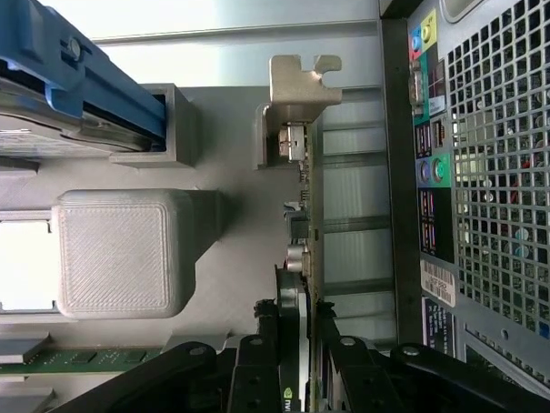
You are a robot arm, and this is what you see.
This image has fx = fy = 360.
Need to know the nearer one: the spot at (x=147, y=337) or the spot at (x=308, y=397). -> the spot at (x=308, y=397)
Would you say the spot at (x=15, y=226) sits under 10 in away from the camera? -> yep
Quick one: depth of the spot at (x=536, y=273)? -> approximately 4.6 in
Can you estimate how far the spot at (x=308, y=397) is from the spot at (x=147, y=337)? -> approximately 4.6 in
